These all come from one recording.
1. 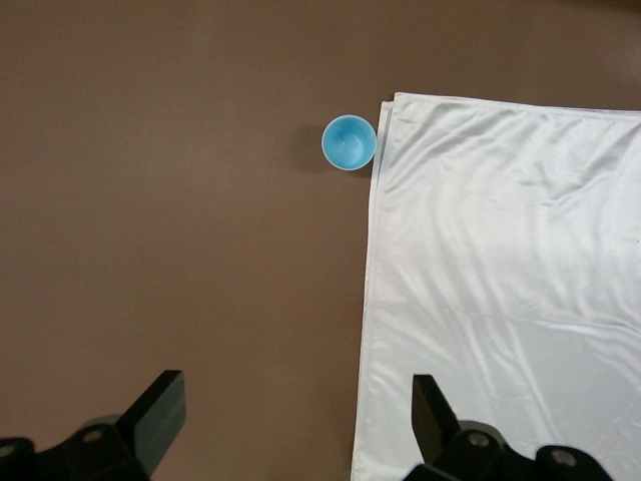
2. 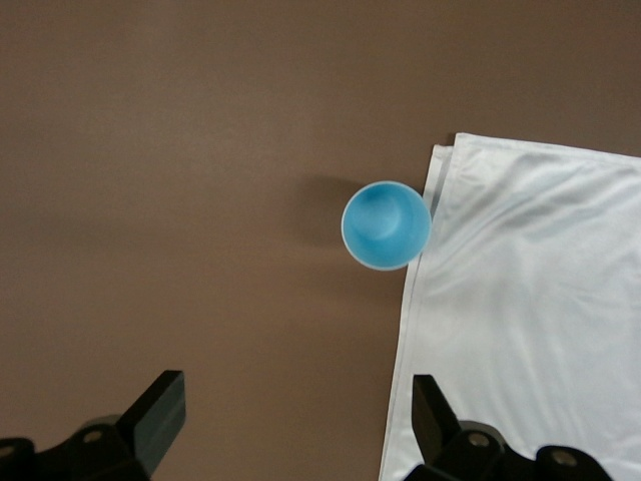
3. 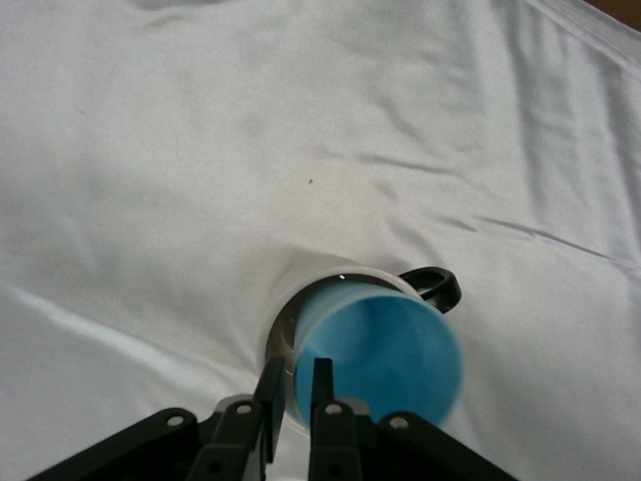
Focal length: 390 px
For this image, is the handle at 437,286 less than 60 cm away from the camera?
yes
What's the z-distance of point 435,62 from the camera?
approximately 27.8 cm
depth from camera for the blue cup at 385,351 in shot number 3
approximately 22.6 cm
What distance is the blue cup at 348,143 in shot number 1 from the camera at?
approximately 62.0 cm
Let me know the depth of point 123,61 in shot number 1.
approximately 61.8 cm
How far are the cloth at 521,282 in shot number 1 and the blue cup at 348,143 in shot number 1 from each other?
approximately 36.6 cm
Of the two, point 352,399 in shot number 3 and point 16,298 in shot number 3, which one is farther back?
point 16,298 in shot number 3
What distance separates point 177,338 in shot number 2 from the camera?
approximately 44.3 cm
